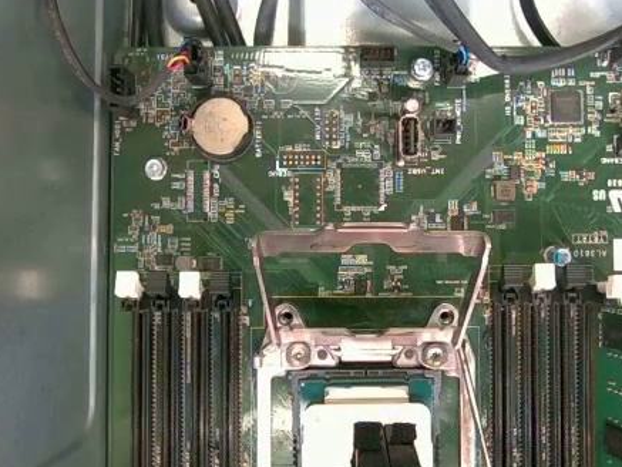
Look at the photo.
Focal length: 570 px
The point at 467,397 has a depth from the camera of 192 mm.
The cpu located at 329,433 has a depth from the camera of 187 mm.
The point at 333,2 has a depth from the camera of 216 mm.
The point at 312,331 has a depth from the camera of 196 mm.
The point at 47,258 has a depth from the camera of 169 mm.
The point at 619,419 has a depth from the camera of 172 mm.
